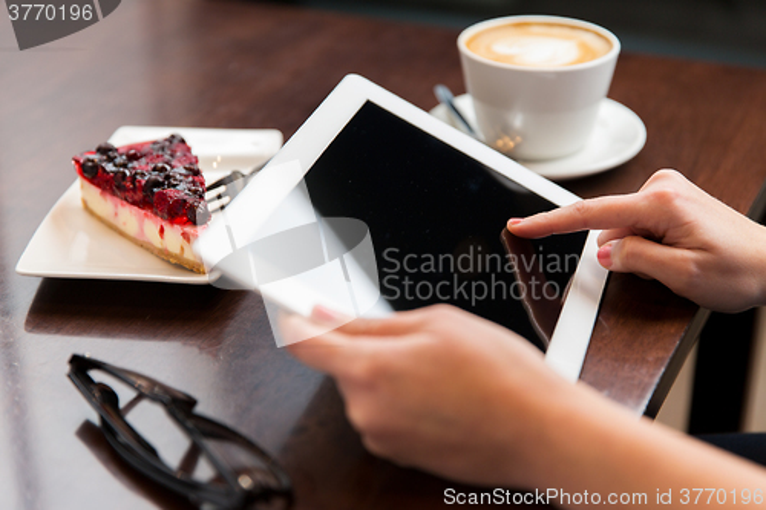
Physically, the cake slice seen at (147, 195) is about 110 mm in length.
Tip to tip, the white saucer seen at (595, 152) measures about 166 mm.
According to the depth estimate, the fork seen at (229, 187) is 714 mm from the camera.
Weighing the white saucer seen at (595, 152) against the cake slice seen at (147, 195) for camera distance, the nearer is the cake slice.
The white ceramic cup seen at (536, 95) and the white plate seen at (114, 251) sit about 319 mm from each other.
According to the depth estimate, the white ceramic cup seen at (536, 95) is 754 mm from the camera.
